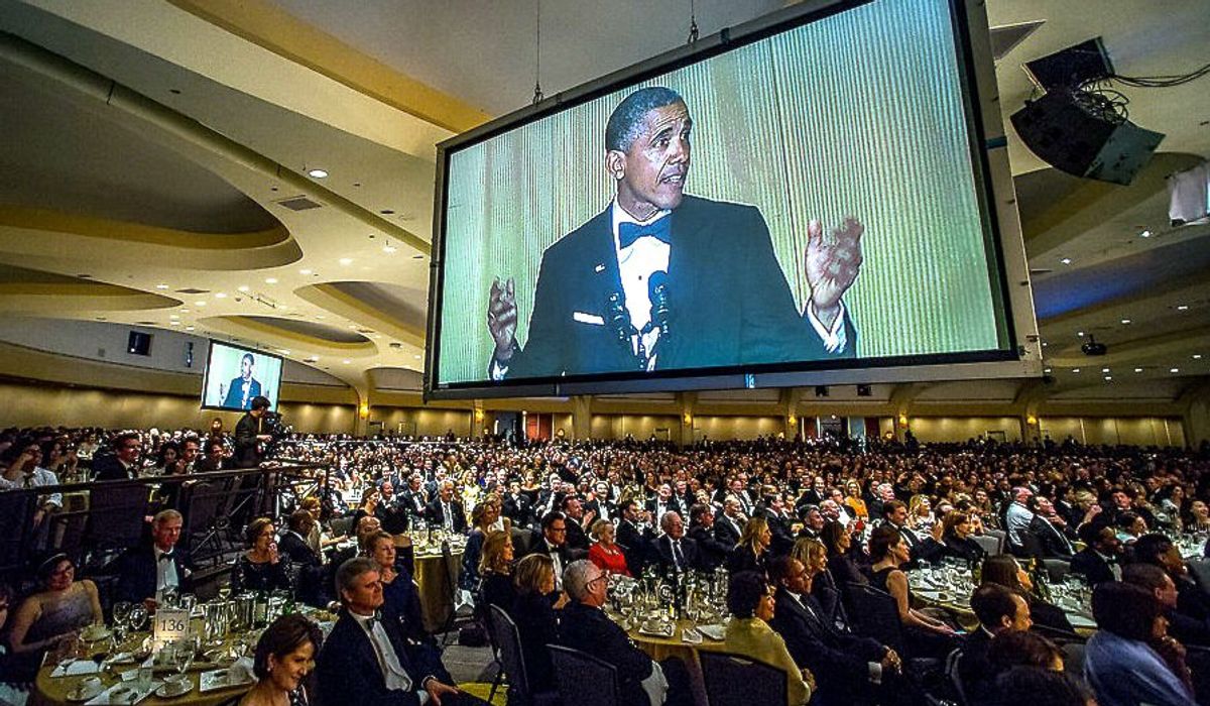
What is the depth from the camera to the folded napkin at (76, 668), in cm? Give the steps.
Edge pixels: (52, 671), (101, 666)
True size across the line of sight ≈ 26.1 cm
Size in the image = √((101 − 52)² + (671 − 666)²) = 49 px
Focal length ≈ 570 px
Distance = focal length × true size ÷ size in the image = 570 × 26.1 ÷ 49 = 303.6 cm
